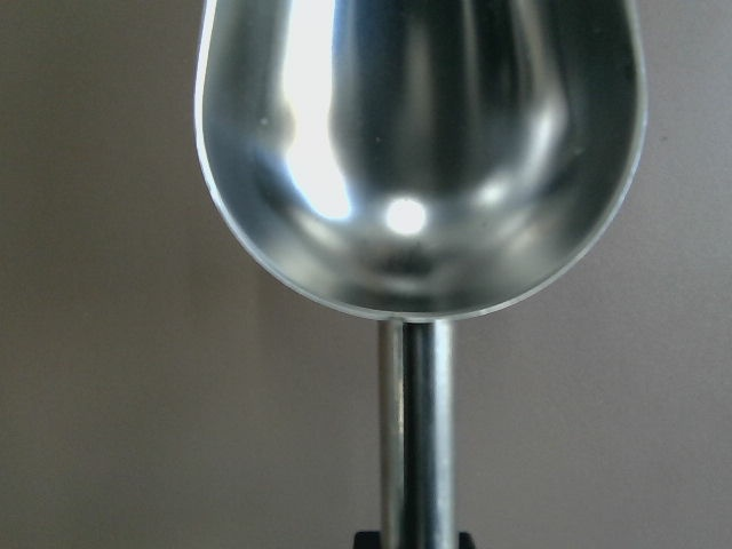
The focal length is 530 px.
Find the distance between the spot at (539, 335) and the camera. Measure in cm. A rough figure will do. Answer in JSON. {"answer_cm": 21}
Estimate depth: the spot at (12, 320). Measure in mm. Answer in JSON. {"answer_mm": 207}
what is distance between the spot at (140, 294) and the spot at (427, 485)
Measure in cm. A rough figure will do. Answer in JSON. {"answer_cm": 15}
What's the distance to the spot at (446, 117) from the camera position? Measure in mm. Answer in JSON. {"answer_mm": 139}
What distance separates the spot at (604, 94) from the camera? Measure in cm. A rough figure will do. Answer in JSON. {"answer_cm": 14}
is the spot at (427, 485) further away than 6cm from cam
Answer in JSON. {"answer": true}
